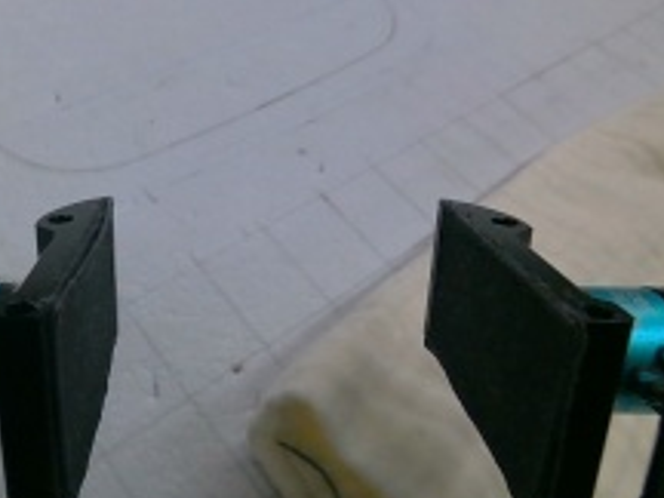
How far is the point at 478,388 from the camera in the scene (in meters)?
0.09

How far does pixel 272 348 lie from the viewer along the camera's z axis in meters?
0.14

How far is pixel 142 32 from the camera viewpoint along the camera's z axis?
185 mm

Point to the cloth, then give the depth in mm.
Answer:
(634,232), 196 mm

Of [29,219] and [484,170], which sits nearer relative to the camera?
[29,219]

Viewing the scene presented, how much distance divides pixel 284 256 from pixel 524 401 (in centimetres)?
7.9

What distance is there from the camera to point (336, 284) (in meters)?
0.15

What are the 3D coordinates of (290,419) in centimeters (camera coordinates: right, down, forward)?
(-0.8, 3.0, 12.0)

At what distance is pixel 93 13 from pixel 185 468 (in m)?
0.13

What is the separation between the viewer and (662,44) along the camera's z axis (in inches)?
10.43

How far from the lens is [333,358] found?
0.13 meters

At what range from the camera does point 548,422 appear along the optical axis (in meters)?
0.08

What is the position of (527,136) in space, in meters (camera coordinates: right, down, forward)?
(0.056, -0.033, 0.207)

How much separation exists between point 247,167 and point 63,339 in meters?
0.10

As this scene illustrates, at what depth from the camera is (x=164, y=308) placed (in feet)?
0.45

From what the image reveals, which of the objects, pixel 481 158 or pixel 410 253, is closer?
pixel 410 253

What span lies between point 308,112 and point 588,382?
126mm

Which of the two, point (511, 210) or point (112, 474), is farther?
point (511, 210)
